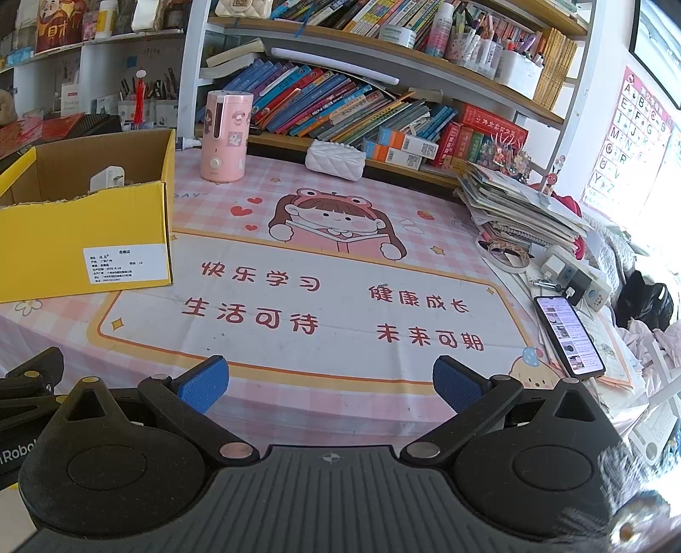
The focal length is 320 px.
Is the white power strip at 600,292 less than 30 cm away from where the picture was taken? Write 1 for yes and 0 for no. 0
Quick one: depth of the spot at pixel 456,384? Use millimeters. 108
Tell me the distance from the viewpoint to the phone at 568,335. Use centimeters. 36.7
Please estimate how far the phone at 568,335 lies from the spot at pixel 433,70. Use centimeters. 65.6
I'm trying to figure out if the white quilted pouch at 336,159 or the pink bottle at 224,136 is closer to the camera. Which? pink bottle
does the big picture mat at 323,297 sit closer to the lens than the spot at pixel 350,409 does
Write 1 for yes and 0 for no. 0
